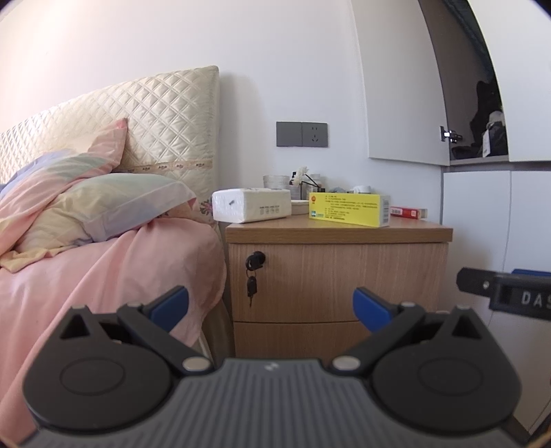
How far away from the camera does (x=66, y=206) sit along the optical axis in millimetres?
304

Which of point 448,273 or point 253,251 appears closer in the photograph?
point 253,251

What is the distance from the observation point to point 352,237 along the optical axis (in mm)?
381

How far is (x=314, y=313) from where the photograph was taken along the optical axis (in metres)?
0.412

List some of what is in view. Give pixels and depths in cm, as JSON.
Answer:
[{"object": "yellow box", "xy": [348, 210], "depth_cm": 42.1}, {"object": "pink cover", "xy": [103, 276], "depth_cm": 22.3}, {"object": "white tissue pack", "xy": [251, 205], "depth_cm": 43.2}, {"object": "lock", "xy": [255, 262], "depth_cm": 38.1}, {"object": "red box", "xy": [408, 212], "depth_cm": 51.8}, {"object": "wooden nightstand", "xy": [338, 276], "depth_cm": 40.0}]

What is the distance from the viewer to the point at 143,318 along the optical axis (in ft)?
0.260

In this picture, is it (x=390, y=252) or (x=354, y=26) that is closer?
(x=390, y=252)

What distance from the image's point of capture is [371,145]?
775 mm

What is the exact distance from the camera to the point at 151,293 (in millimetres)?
280

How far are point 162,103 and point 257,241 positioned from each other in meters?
0.566

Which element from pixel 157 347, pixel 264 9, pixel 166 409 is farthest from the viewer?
pixel 264 9

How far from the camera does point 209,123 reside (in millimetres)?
686

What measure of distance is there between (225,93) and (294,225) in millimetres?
607

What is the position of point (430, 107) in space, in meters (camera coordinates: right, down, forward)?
(0.584, -0.451, 0.737)

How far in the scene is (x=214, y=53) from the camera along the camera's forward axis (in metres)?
0.735

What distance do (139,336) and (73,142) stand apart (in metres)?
0.866

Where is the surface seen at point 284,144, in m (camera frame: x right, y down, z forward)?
(0.037, -0.275, 0.795)

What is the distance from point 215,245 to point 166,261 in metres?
0.240
